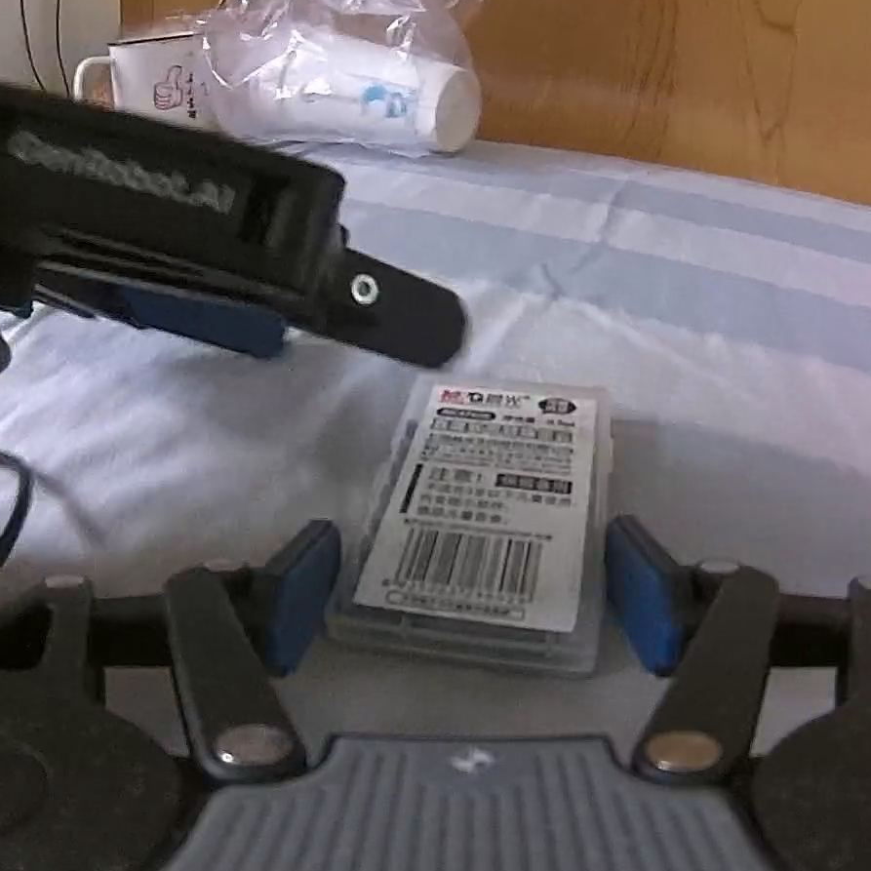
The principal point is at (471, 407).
If the camera's axes are x right, y down, z forward, what are the coordinates of the barcode label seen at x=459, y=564 relative to the camera, in centimetres?
Answer: [-0.1, 4.1, 14.6]
Using the camera axes x right, y down, z forward, what are the x, y, z coordinates of the white mug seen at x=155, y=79 in centimetres?
Answer: [-23.6, -21.6, 49.1]
